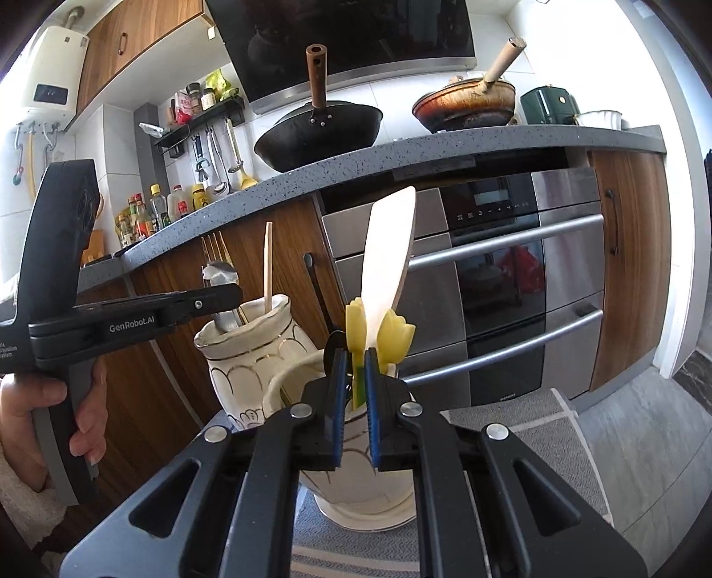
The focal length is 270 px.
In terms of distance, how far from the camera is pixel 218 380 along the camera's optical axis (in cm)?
17.1

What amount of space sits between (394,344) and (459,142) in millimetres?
377

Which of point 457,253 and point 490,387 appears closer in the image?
point 457,253

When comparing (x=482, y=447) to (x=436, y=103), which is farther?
(x=436, y=103)

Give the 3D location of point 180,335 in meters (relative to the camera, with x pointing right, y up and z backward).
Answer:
(-0.376, -0.097, -0.509)

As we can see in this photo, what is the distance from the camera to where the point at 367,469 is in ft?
0.382

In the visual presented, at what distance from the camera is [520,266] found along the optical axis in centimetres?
44.1

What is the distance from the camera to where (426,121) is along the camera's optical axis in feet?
2.080

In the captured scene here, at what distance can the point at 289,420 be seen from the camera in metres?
0.074

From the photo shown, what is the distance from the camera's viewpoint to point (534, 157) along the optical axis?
0.425 meters

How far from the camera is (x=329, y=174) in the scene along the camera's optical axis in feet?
1.260

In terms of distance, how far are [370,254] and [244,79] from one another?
987 millimetres

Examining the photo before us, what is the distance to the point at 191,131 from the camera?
820 millimetres

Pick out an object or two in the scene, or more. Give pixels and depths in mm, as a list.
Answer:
- pale wooden spatula (387, 254): 155 mm
- grey striped mat (525, 427): 180 mm
- steel oven (511, 285): 454 mm

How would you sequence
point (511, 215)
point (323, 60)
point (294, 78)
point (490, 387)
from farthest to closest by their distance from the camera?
point (294, 78)
point (490, 387)
point (511, 215)
point (323, 60)

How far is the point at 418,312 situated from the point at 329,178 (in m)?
0.271

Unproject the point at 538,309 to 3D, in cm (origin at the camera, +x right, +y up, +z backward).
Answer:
(37.8, -3.7, -46.5)

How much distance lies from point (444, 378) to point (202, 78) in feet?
4.364
